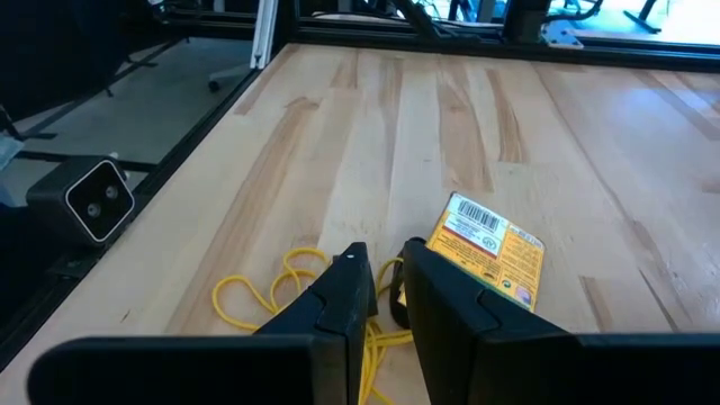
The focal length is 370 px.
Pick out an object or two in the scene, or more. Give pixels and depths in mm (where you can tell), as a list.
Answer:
- crayon box (488, 261): 223 mm
- rubber bands (270, 295)

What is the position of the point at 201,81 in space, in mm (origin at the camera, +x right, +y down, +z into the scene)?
(-1047, -805, 2471)

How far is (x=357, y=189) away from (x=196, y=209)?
0.418 feet

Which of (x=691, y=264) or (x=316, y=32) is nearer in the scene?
(x=691, y=264)

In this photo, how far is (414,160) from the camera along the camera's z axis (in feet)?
1.126

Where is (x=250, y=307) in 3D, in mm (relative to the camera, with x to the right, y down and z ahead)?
(-64, 64, 220)

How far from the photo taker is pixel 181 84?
2.435 meters

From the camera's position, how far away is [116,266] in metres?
0.241

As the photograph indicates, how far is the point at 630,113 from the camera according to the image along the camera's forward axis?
0.425 metres

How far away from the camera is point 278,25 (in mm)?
547

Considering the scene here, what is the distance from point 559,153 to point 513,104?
0.348ft

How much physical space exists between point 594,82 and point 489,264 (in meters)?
0.413

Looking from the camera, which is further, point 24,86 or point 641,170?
point 24,86

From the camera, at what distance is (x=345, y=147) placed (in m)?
0.356

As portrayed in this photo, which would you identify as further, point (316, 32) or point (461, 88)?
point (316, 32)

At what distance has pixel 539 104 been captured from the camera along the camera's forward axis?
0.438 metres

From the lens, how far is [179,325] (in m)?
0.210

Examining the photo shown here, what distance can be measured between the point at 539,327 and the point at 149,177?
0.328 m
